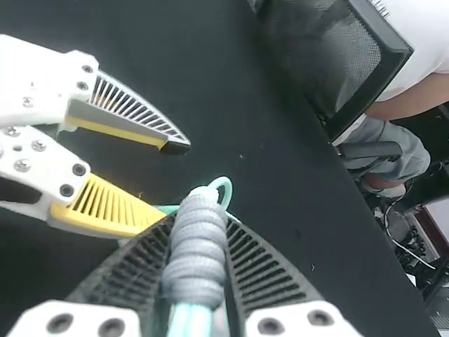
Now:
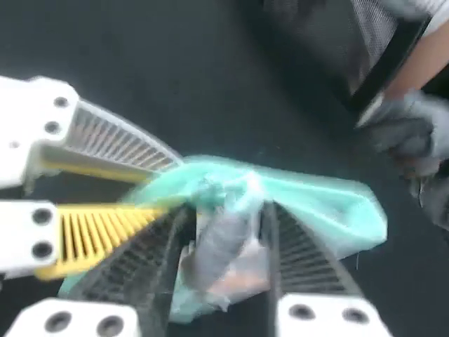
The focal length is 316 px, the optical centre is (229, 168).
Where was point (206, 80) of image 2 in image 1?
[200, 87]
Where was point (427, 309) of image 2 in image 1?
[368, 310]
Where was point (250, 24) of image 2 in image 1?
[245, 41]
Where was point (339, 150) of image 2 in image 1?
[310, 164]
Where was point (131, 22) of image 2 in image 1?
[138, 25]
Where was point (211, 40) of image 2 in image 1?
[209, 51]
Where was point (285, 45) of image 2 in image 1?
[274, 65]
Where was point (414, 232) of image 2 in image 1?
[365, 243]
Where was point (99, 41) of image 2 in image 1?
[107, 39]
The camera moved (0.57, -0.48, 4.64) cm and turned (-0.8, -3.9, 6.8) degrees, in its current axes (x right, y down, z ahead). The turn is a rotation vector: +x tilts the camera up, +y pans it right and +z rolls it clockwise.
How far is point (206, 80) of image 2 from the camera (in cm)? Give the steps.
Match in image 1: (200, 87)
Lens distortion: small
Without the rotation = (200, 87) rotated by (0.8, 3.9, -6.8) degrees = (212, 85)
Shift in x = 212 - 206 = 6 px, too small to triangulate
Depth ≈ 41.6 cm
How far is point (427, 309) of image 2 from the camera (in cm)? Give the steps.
Match in image 1: (368, 310)
Lens distortion: small
Without the rotation = (368, 310) rotated by (0.8, 3.9, -6.8) degrees = (410, 290)
Shift in y = 290 - 309 = -19 px
Pixels from centre = 290 - 168 = 122 px
Depth = (focal length × move down - pixels from centre × move ahead) / shift = (316 × (-0.48) - 122 × 4.64) / (-19) = (-151.68 - 566.08) / (-19) = -717.76 / (-19) = 37.8 cm
